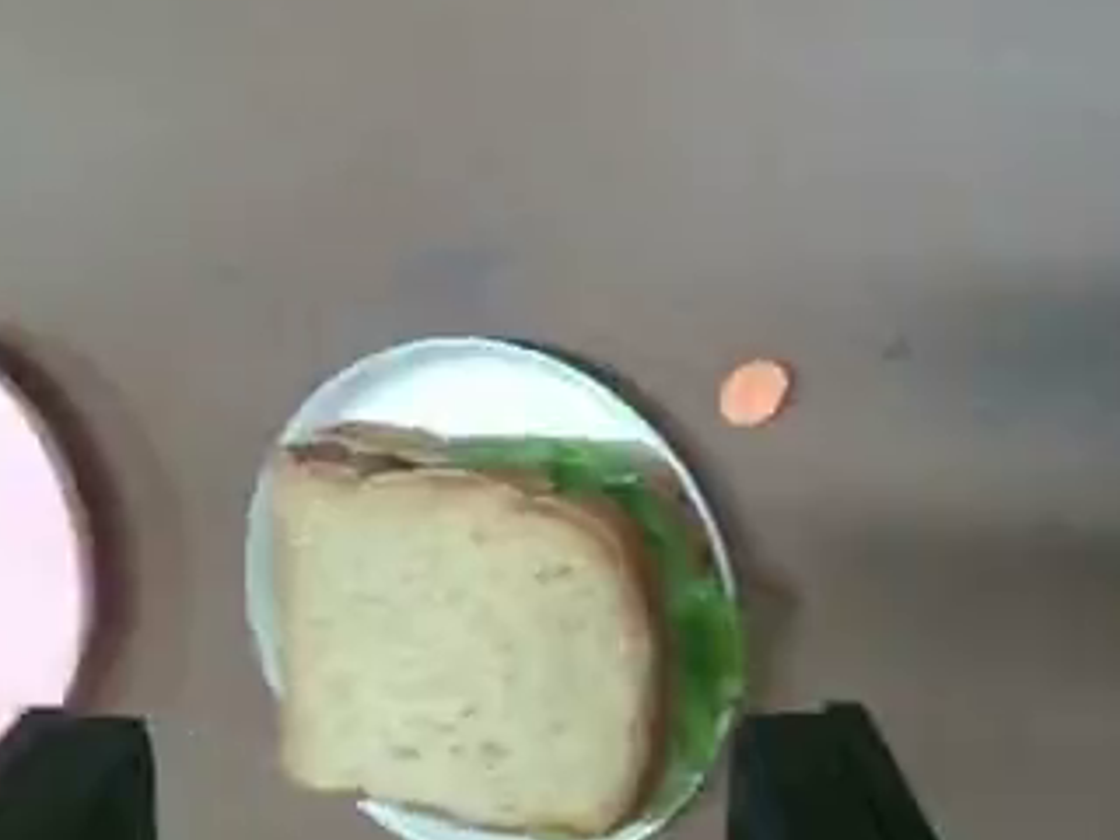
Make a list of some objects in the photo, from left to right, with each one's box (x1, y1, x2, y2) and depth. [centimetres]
sandwich: [273, 424, 742, 840]; 39.7 cm
orange carrot slice: [718, 357, 791, 427]; 42.6 cm

